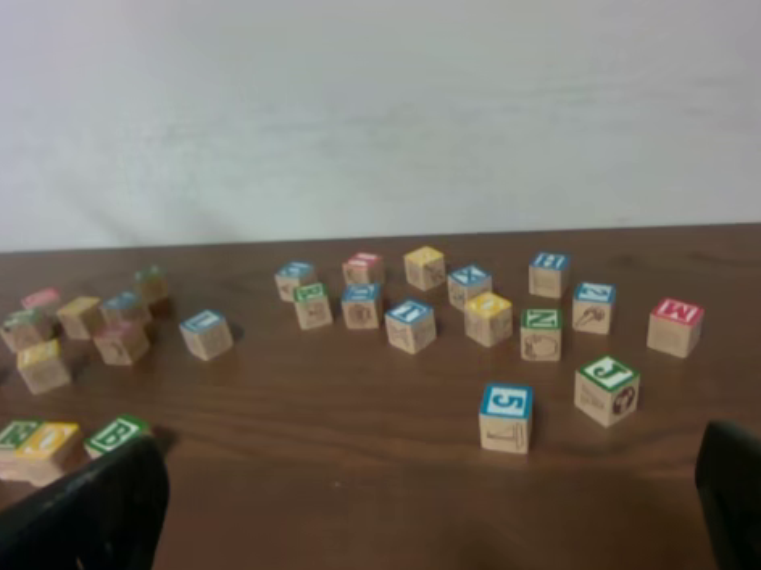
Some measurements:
Prompt: To place a caption next to the yellow-topped cube seen at (487, 308) inside the gap between the yellow-topped cube seen at (487, 308) and the gripper, should it sit to the left or right of the yellow-topped cube seen at (487, 308)?
Response: left

Prompt: Pushing it toward the image centre, which direction does the green-lettered cube seen at (607, 396) go: right or left?
Response: left

Prompt: After img = np.flipud(img), which side of the yellow-topped cube seen at (487, 308) is the green-lettered cube seen at (607, 396) on, left or right?
Response: right

Prompt: Starting a slow downward pan at the top of the picture, which would a viewer see before the other: the yellow-topped cube seen at (487, 308) or the green-lettered cube seen at (607, 396)?
Response: the yellow-topped cube

